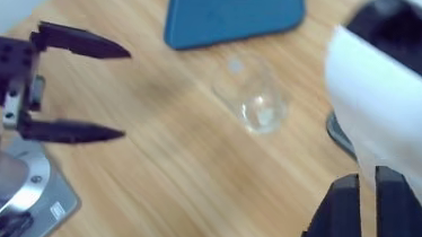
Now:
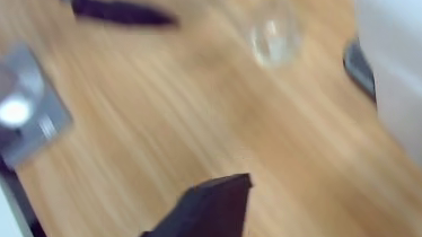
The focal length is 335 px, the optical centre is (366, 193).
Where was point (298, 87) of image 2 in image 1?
[287, 153]
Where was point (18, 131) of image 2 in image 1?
[29, 215]
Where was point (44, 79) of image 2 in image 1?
[51, 164]
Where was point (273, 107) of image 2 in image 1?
[266, 173]
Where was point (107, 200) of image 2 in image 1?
out of view
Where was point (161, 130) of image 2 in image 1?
[164, 203]
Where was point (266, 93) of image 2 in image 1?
[258, 160]
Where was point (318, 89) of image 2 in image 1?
[305, 153]
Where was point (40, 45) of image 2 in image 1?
hidden
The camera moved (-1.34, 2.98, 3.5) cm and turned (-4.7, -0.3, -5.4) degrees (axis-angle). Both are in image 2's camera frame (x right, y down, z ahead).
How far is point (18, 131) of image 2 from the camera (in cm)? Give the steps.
Match in image 1: (29, 215)
Lens distortion: too large to triangulate
Depth by eye ≈ 42.6 cm
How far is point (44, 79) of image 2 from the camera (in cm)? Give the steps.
Match in image 1: (51, 164)
Lens distortion: too large to triangulate
Depth by eye ≈ 45.6 cm
